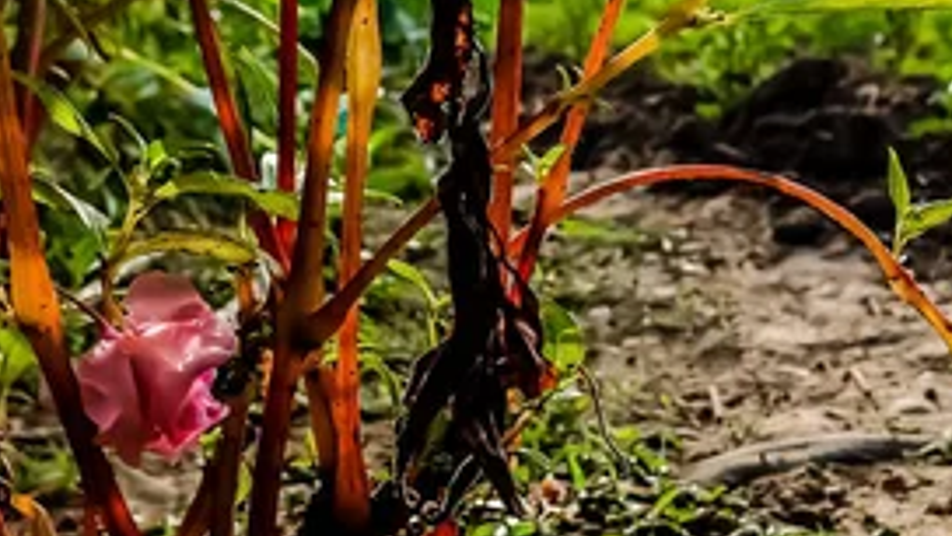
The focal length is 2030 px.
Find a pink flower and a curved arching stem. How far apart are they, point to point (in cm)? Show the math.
Pink flower: pixel (155, 369), depth ≈ 46.9 cm
Curved arching stem: pixel (880, 260), depth ≈ 47.9 cm
Offset across the image ≈ 17.0 cm
Depth offset = 47.9 - 46.9 = 1.0 cm
Distance = √(offset across the image² + depth offset²) = √(17.0² + 1.0²) = 17.0 cm
